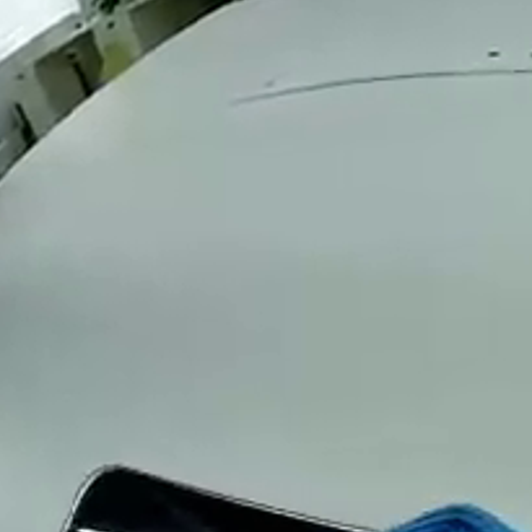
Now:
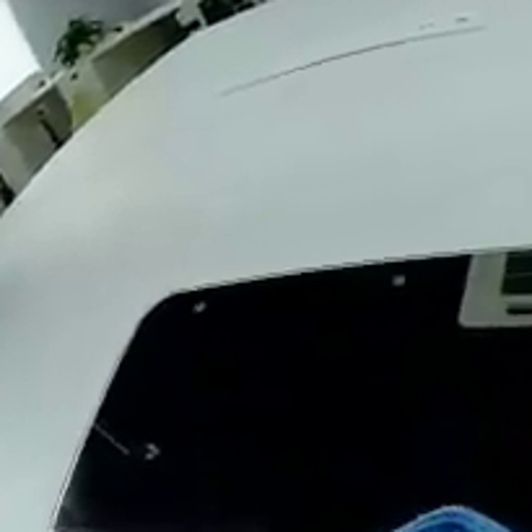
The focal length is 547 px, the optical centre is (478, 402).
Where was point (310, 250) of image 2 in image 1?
[314, 447]
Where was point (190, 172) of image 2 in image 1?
[178, 222]
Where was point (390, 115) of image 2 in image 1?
[442, 200]
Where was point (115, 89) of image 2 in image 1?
[147, 47]
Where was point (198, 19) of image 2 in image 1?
out of view
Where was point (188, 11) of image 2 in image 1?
out of view
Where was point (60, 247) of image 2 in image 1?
[25, 285]
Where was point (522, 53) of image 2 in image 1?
out of view
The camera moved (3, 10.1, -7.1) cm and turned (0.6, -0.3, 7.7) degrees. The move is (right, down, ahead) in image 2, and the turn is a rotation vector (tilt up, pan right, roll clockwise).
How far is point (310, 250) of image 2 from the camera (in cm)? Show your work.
Match in image 1: (314, 447)
Lens distortion: too large to triangulate
Estimated depth: about 25.6 cm
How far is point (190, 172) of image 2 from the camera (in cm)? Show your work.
Match in image 1: (178, 222)
Lens distortion: too large to triangulate
Estimated depth: about 36.7 cm
